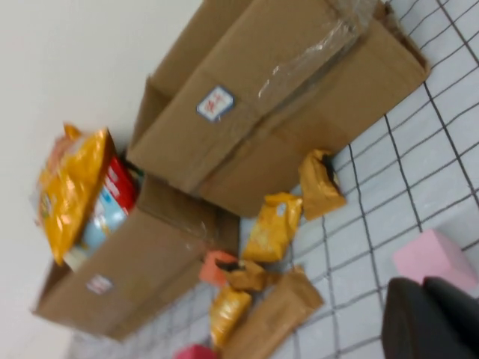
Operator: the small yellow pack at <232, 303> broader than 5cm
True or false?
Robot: False.
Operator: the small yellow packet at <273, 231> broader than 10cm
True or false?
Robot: False.
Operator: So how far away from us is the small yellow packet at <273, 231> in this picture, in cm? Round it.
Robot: Roughly 49cm.
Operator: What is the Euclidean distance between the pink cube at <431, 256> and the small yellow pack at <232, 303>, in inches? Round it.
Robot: Roughly 9in.
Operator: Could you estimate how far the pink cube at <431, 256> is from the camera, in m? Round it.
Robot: Roughly 0.33m.
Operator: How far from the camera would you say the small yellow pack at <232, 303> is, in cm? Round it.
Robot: Roughly 49cm.
